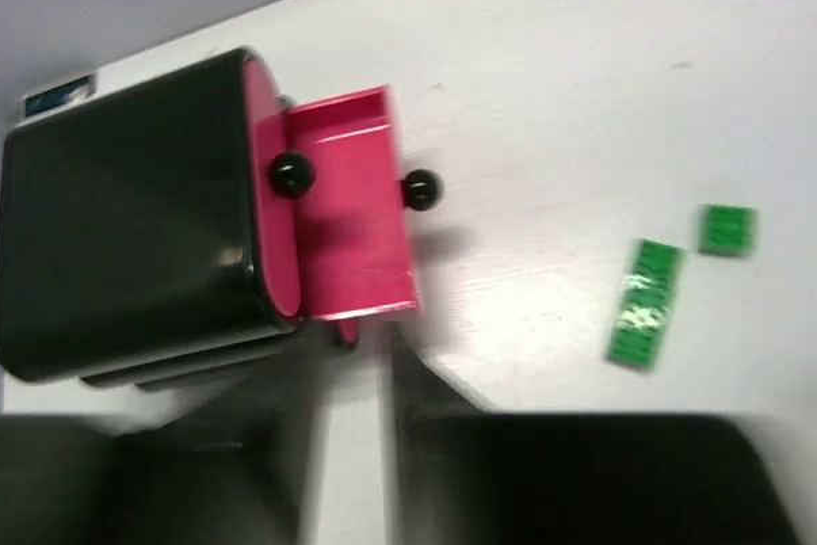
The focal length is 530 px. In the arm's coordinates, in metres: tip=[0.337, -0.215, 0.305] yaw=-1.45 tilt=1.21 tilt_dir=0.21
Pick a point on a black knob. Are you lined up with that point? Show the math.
Black knob: pixel (291, 171)
Spot straight below the gripper: (457, 405)
Offset right in the picture ≈ -0.082 m
Offset up in the picture ≈ 0.132 m
Picture right, in the arm's axes = (cos(yaw), sin(yaw)) = (cos(-1.45), sin(-1.45)) = (0.121, -0.993)
Picture up, in the arm's axes = (-sin(yaw), cos(yaw)) = (0.993, 0.121)
Move = offset right × picture right + offset up × picture up = -0.082 × (0.121, -0.993) + 0.132 × (0.993, 0.121) = (0.121, 0.097) m
Goal = tip + move = (0.337, -0.215) + (0.121, 0.097) = (0.458, -0.118) m
Length of the move = √(0.121² + 0.097²) = 0.155 m
Lined up (within 0.02 m)? 0.155 ≥ 0.02, so no
